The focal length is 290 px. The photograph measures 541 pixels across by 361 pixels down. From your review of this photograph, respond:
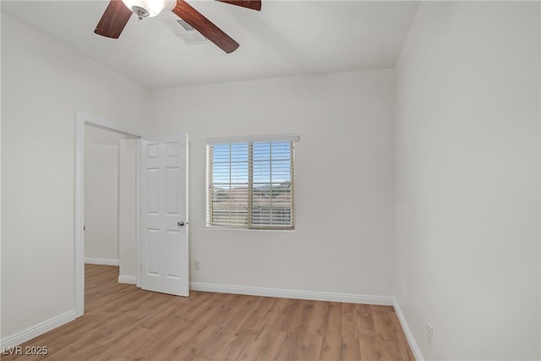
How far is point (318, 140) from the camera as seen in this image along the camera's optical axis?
12.2 feet

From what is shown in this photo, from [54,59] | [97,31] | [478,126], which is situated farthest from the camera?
[54,59]

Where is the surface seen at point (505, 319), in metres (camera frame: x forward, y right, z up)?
(1.08, 0.87, -0.52)

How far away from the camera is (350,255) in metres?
3.58

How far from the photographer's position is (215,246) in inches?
157

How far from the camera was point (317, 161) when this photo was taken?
12.2ft

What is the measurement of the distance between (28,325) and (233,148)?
2.78m

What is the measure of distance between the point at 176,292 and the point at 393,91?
3.71 metres

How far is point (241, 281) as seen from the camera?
3883 millimetres

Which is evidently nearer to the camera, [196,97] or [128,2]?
[128,2]

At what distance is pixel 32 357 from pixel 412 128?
3693mm

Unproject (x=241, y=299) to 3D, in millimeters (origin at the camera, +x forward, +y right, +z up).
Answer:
(3674, -367, -1501)

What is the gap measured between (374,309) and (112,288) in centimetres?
350

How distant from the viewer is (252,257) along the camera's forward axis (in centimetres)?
386

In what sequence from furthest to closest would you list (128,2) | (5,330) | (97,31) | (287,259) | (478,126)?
(287,259) → (5,330) → (97,31) → (128,2) → (478,126)

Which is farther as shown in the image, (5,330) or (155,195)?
(155,195)

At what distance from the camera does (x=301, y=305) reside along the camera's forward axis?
11.4ft

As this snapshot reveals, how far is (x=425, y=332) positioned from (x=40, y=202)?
3.47 meters

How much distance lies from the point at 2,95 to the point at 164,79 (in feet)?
5.90

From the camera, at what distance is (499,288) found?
113 centimetres

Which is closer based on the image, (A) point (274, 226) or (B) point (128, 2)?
(B) point (128, 2)

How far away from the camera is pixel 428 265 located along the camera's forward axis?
206cm

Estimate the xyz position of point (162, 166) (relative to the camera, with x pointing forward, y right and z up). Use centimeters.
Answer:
(397, -147, 20)
